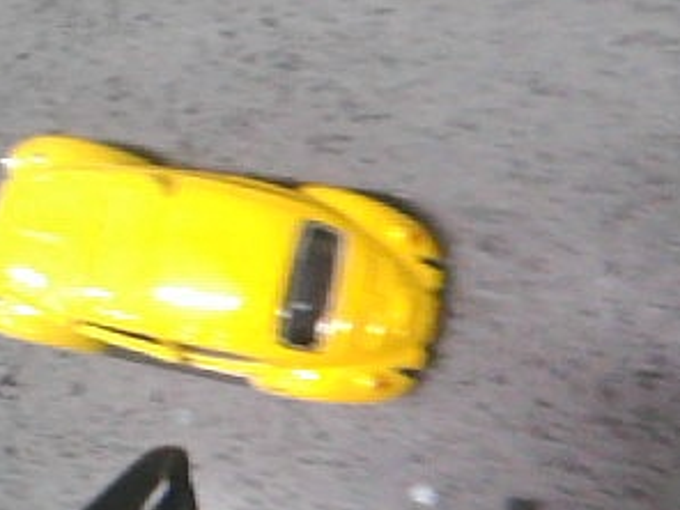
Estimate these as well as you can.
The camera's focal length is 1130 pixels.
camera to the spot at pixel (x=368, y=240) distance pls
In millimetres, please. 244
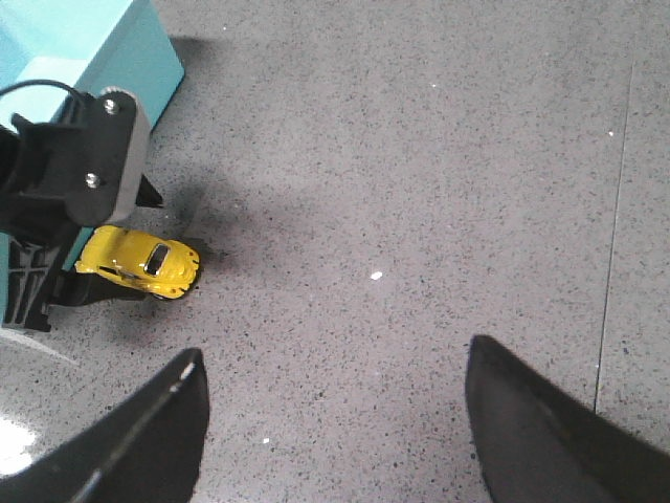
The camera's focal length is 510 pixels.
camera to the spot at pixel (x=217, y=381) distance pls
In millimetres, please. 374
